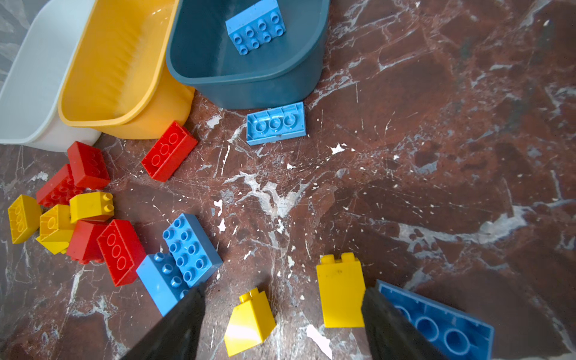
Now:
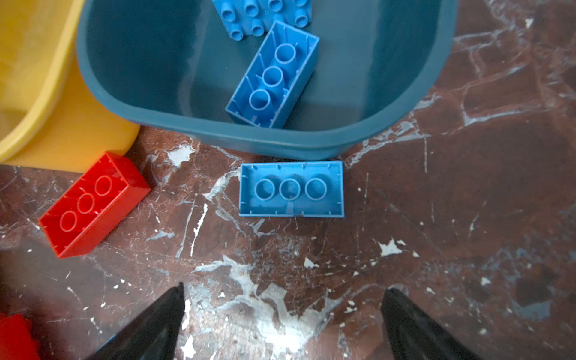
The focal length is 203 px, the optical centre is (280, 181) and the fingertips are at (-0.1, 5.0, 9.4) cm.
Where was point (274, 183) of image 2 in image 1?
[266, 122]
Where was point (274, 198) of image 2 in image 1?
[266, 130]
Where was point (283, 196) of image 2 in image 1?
[271, 128]
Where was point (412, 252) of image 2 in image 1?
[350, 149]
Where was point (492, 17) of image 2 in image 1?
[395, 6]
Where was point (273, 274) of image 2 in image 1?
[269, 176]
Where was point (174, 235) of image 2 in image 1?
[211, 165]
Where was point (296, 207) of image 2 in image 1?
[279, 133]
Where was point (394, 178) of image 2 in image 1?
[338, 109]
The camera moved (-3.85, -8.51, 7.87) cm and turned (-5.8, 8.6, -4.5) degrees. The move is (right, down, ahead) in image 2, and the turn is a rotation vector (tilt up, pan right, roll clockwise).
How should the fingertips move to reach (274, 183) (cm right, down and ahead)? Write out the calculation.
In image 1: (266, 122)
Lens distortion: small, but non-square pixels can throw off triangulation
Depth ≈ 13.3 cm
Right of the camera = (x - centre x) * depth / focal length = (274 - 280) * 13.3 / 203 = -0.4 cm
Down from the camera = (y - centre y) * depth / focal length = (183 - 181) * 13.3 / 203 = 0.1 cm
Offset = (right, down, depth) - fingertips = (-0.4, 0.1, 13.3) - (-0.1, 5.0, 9.4) = (-0.3, -4.9, 3.9) cm
Between the fingers? no
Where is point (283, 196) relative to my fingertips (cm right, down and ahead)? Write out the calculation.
In image 1: (271, 128)
Lens distortion: small
Corrected for the turn = (271, 128) rotated by (5.8, -8.6, 4.5) degrees = (244, 102)
Shift in y = 102 - 196 = -94 px
Pixels from centre = 102 - 181 = -79 px
Depth = (focal length * move down - pixels from centre * move ahead) / shift = (203 * (-8.51) - (-79) * 7.87) / (-94) = (-1727.53 - (-621.73)) / (-94) = -1105.8 / (-94) = 11.8 cm
Right of the camera = (x - centre x) * depth / focal length = (283 - 280) * 11.8 / 203 = 0.2 cm
Down from the camera = (y - centre y) * depth / focal length = (196 - 181) * 11.8 / 203 = 0.9 cm
Offset = (right, down, depth) - fingertips = (0.2, 0.9, 11.8) - (-0.1, 5.0, 9.4) = (0.3, -4.1, 2.4) cm
Between the fingers? no
